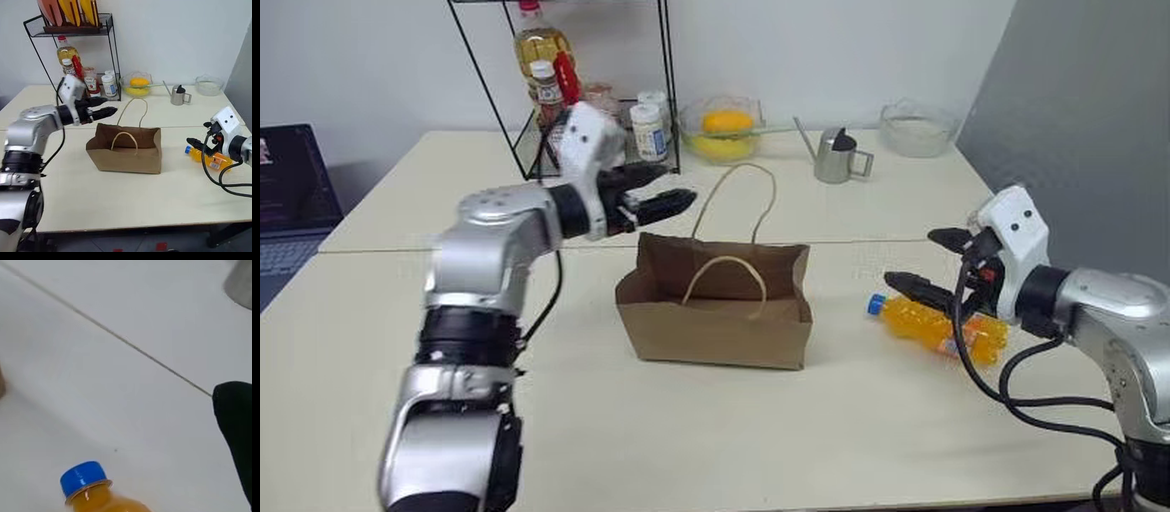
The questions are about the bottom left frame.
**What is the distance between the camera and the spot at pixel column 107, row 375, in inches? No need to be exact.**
13 inches

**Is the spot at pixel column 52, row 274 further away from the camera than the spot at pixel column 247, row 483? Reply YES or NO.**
YES

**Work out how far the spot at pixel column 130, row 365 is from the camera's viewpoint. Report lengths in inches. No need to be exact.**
14 inches

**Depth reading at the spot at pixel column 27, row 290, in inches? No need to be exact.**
15 inches

